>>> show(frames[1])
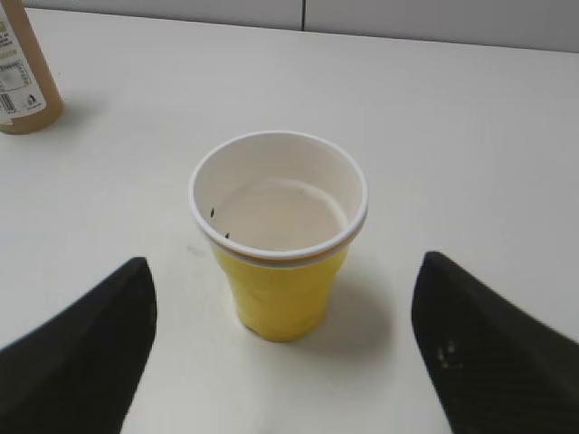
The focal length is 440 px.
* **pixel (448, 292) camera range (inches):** 4.0
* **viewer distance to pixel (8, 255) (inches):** 9.8
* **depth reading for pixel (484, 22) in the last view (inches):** 15.8
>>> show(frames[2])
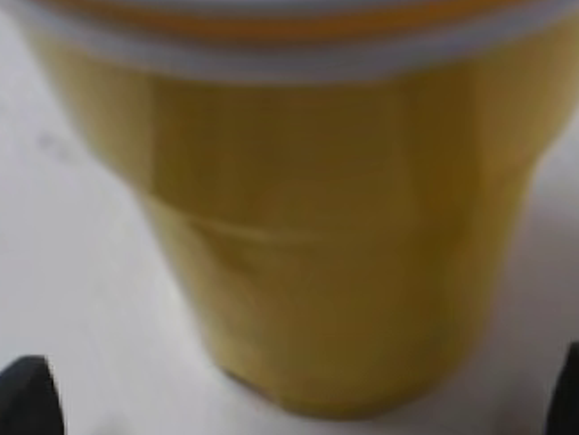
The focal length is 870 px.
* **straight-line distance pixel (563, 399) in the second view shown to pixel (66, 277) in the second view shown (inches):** 3.0
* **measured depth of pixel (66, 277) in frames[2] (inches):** 5.4
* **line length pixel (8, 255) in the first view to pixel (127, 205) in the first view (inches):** 2.7
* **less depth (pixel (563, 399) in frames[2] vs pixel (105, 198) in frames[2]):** pixel (563, 399) in frames[2]
